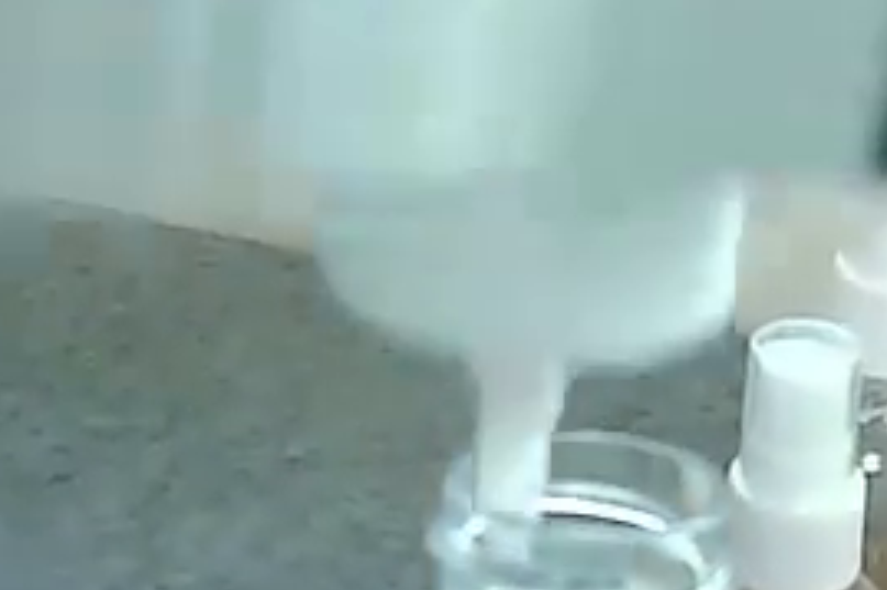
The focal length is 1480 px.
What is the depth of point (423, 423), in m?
0.469
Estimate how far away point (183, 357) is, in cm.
50.7
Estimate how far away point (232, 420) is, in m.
0.474
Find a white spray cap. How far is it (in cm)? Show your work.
Pixel: (799, 492)
Edge pixels: (736, 461), (855, 461)
Span in pixels = 855 - 736 = 119 px
Real span ≈ 1.8 cm
Distance from the camera = focal length * real span / span in pixels = 1480 * 1.8 / 119 = 22.4 cm
